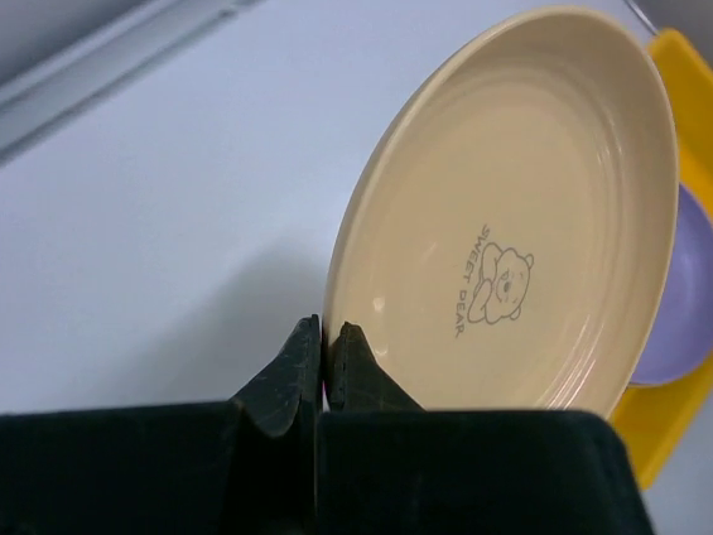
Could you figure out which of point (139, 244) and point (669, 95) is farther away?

point (669, 95)

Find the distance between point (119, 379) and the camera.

about 34.7 centimetres

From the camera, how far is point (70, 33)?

about 38.5 centimetres

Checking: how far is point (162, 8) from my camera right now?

about 40.5 centimetres

